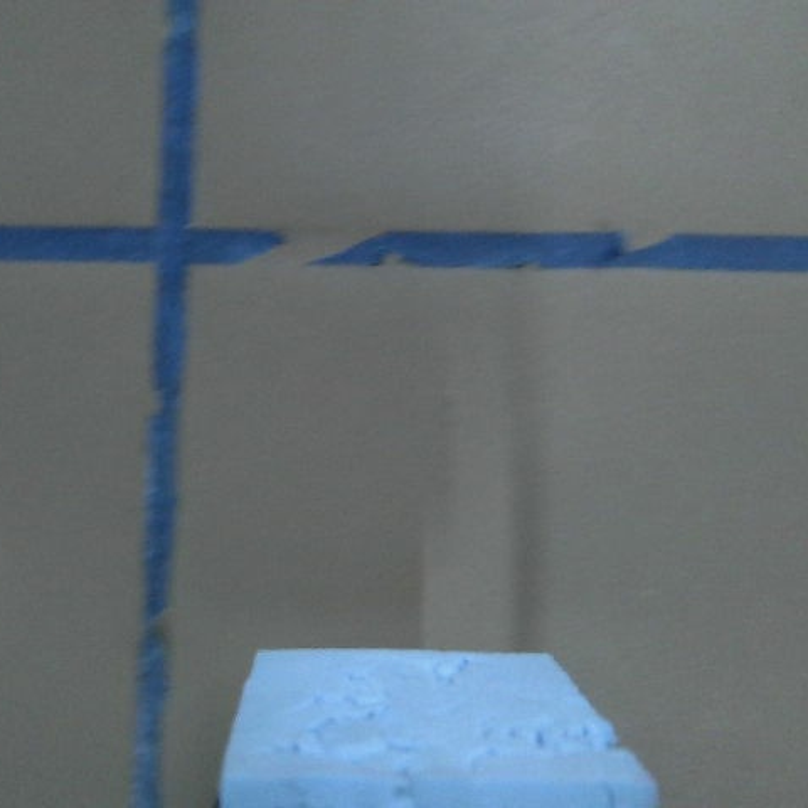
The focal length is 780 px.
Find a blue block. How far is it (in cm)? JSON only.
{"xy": [352, 728], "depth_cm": 14.0}
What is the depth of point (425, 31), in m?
0.222
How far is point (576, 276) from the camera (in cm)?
22.2
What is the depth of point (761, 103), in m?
0.220
